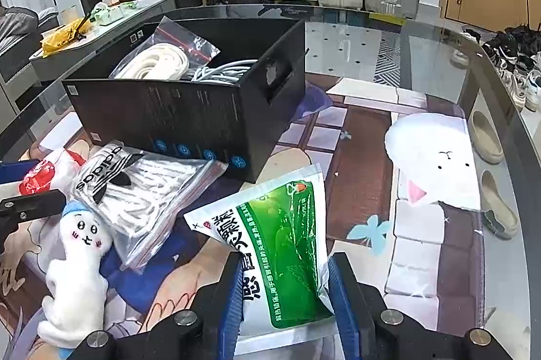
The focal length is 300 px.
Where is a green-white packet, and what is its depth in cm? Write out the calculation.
Position in the image: (274, 221)
Opposite edges: (250, 188), (302, 325)
Apparent span = sqrt((302 - 250)^2 + (325 - 188)^2) = 147 px
Physical span: about 6.6 cm
Depth = focal length * physical span / apparent span = 300 * 6.6 / 147 = 13.5 cm
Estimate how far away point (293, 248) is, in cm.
12.4
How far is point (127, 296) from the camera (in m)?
0.148
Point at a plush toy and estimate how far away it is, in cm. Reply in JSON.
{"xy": [73, 311], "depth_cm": 11.5}
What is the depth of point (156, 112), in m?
0.179
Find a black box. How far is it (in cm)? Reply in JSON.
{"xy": [236, 124], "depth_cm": 16.4}
